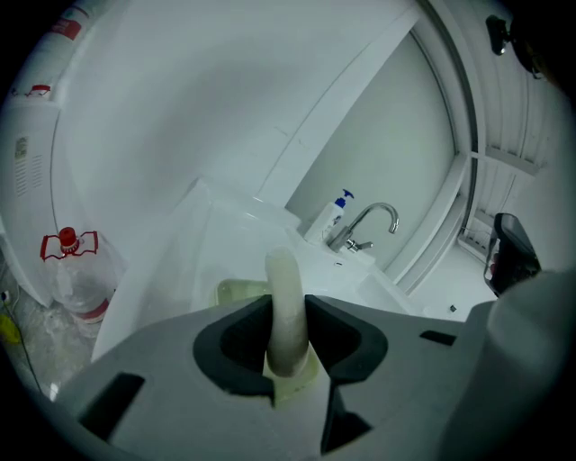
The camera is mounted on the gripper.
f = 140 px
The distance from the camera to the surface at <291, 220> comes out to 45 centimeters.
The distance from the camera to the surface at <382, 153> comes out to 63 centimeters.
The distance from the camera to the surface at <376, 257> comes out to 114 centimeters.
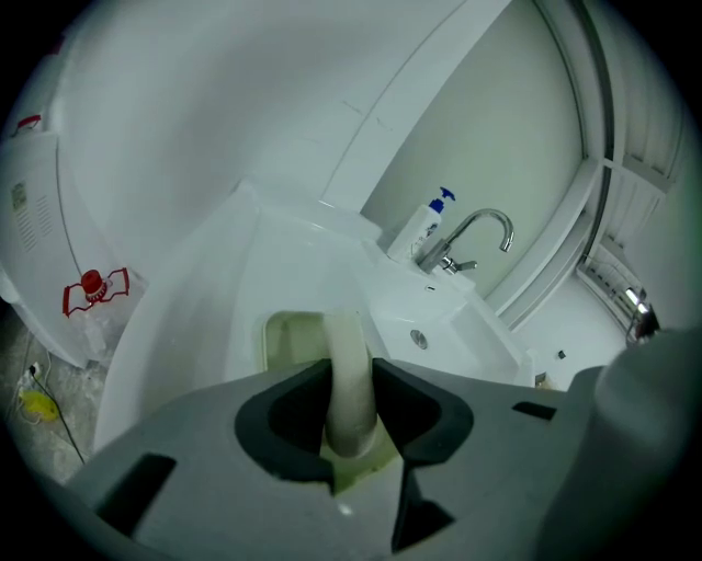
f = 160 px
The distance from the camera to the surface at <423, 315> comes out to 54 centimeters.
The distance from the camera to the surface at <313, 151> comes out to 28 centimeters.
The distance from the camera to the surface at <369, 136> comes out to 27 centimeters.
